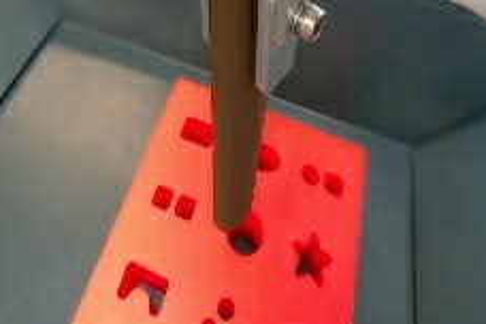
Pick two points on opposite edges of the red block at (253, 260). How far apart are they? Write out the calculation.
True span ≈ 22.7 cm
Endpoints: (121, 211), (352, 298)
Apparent span = √((352 − 121)² + (298 − 211)²) = 247 px
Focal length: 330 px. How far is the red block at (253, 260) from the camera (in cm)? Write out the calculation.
Depth = focal length × true span ÷ apparent span = 330 × 22.7 ÷ 247 = 30.3 cm
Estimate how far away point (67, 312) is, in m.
0.329
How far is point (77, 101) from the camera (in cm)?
44.6
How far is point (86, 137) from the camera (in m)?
0.421
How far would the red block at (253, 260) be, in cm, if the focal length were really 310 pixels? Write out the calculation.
Depth = focal length × true span ÷ apparent span = 310 × 22.7 ÷ 247 = 28.5 cm
